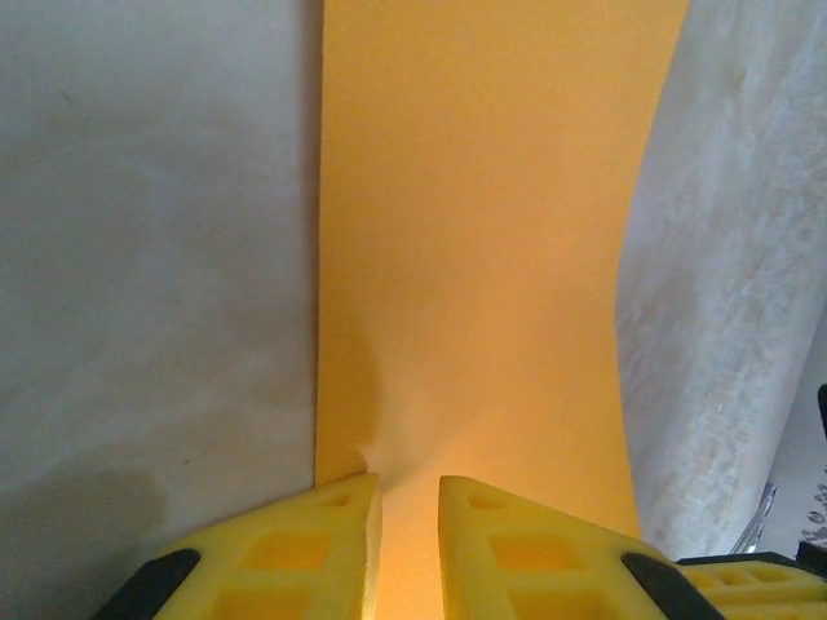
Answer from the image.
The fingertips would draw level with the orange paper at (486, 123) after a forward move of 1.0 in.
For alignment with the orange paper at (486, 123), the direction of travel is right.
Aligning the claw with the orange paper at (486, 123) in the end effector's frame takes 0.5 in right and 2.5 in up.
